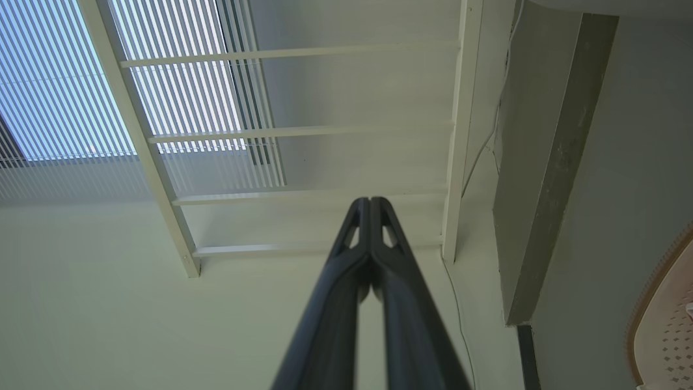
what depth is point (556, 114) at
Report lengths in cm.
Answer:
Approximately 63.5 centimetres.
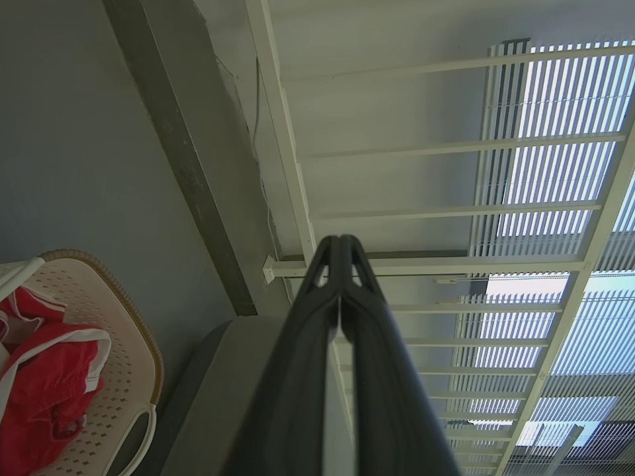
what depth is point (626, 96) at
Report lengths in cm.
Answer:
Approximately 72.2 centimetres.
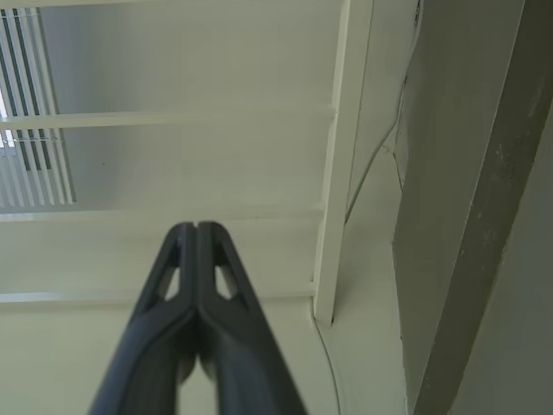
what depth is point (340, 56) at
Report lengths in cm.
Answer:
Approximately 79.2 centimetres.
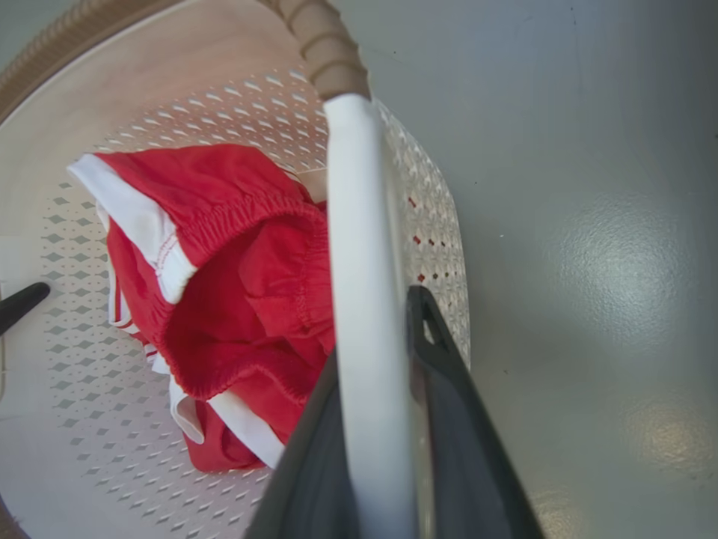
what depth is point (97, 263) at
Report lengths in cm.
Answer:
Approximately 26.0 centimetres.
